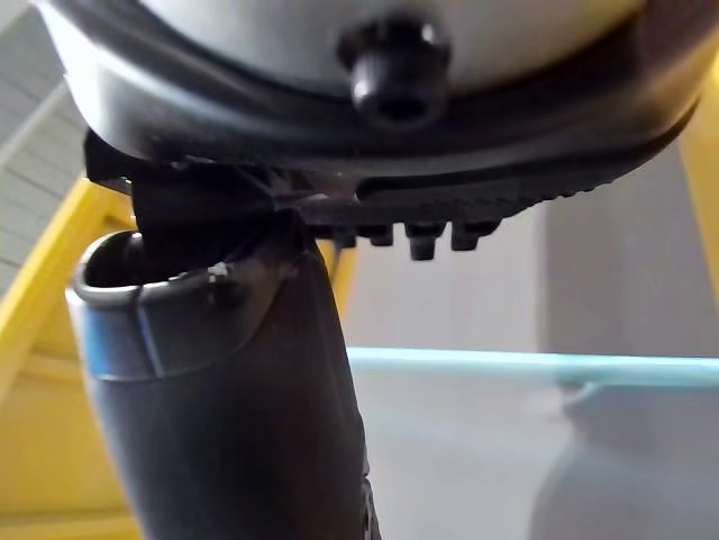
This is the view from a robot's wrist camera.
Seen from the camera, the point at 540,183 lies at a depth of 2.7 in.
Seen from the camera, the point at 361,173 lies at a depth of 2.5 in.
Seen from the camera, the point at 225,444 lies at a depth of 2.3 in.
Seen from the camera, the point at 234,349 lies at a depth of 2.2 in.
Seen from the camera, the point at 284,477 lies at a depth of 2.6 in.
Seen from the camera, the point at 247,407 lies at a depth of 2.4 in.
